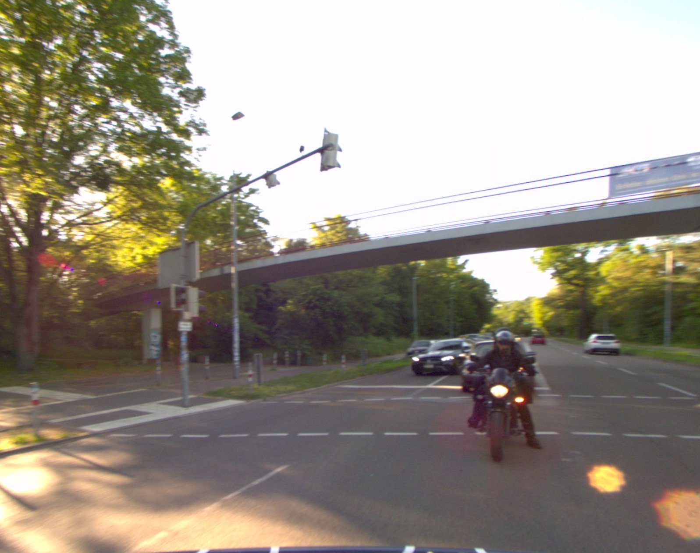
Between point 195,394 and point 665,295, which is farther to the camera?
point 665,295

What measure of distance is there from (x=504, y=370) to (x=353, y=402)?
5.00 m

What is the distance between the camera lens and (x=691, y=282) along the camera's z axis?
4064 cm

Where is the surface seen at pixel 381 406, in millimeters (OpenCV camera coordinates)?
(700, 3106, 9487)

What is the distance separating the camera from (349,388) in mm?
13537

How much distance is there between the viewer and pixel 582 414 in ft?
27.6

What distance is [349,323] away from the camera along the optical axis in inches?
1011

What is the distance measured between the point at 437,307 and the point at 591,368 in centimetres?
4424

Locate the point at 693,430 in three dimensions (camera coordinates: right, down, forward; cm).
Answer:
(549, 259, 736)

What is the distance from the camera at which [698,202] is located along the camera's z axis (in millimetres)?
14845

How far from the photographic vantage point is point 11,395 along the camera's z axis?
10.6 metres

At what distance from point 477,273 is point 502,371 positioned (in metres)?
76.1

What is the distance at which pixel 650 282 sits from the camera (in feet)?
151

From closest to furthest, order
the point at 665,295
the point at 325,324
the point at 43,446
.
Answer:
1. the point at 43,446
2. the point at 325,324
3. the point at 665,295

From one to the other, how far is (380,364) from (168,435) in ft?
53.4

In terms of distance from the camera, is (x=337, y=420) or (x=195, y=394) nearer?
(x=337, y=420)

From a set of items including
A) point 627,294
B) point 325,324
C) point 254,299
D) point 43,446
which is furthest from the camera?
point 627,294

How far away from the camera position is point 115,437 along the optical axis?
21.2 ft

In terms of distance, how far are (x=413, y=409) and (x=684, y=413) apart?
5.01m

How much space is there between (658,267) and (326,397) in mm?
55421

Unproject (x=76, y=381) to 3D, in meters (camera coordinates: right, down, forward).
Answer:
(-11.09, 4.08, 14.00)

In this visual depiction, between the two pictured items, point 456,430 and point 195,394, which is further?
point 195,394

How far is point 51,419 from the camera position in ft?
25.0
